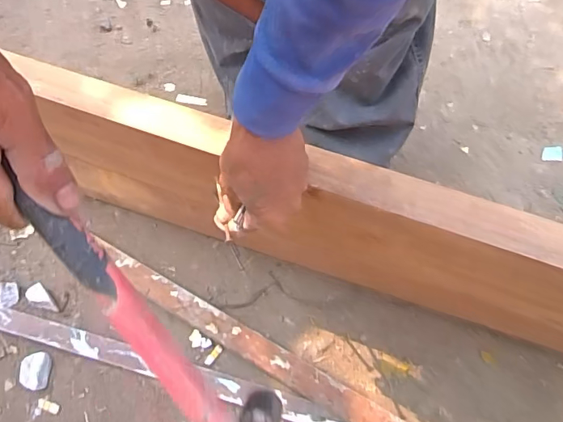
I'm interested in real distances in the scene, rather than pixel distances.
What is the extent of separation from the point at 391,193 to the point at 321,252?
0.170 m

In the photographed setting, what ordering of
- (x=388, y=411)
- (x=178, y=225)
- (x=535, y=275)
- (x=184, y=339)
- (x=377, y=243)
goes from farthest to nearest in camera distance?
(x=178, y=225) > (x=184, y=339) > (x=388, y=411) > (x=377, y=243) > (x=535, y=275)

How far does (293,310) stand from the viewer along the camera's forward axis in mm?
688

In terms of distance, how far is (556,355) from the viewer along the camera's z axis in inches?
25.43

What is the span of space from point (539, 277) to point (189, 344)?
45.0 centimetres

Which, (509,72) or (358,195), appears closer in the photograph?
(358,195)

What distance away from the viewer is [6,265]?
72.7 centimetres

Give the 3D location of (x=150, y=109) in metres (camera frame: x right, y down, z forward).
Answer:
(-0.146, -0.112, 0.512)

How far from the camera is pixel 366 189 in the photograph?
18.22 inches

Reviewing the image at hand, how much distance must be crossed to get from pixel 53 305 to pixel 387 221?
1.646ft

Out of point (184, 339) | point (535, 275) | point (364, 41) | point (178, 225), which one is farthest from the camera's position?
point (178, 225)

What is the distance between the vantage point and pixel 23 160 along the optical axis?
0.231 meters

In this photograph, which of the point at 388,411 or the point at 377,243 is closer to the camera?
the point at 377,243

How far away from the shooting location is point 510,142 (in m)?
0.808

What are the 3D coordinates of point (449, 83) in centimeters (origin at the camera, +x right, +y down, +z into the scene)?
(31.0, -23.7, 88.5)

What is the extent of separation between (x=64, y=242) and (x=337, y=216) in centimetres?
30.6

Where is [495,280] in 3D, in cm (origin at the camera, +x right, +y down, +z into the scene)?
(21.5, 7.0, 48.5)

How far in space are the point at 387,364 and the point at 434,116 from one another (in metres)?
0.444

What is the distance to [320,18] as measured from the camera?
0.291 metres

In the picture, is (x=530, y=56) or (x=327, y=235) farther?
(x=530, y=56)

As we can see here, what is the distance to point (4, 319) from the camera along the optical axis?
0.667 m

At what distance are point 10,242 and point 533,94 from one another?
926 millimetres

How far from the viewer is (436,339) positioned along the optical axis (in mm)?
664
